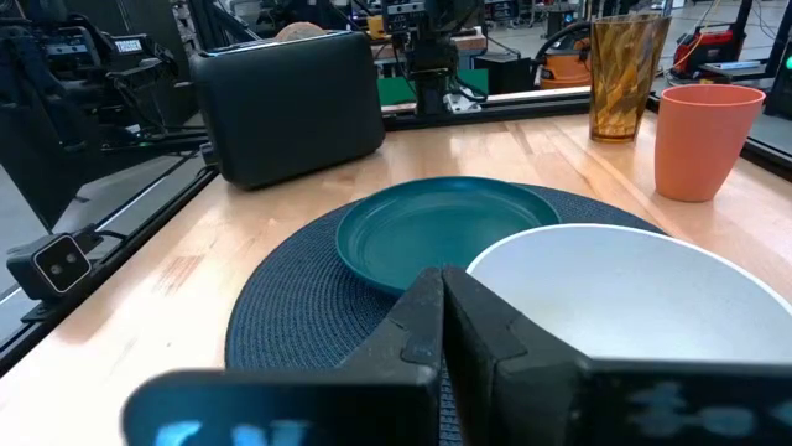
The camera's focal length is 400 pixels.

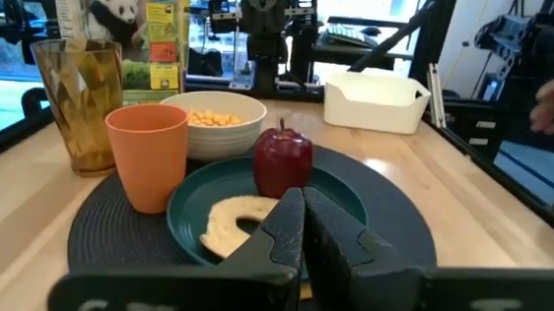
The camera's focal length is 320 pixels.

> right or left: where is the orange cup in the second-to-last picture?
right
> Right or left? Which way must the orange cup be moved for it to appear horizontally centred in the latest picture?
right
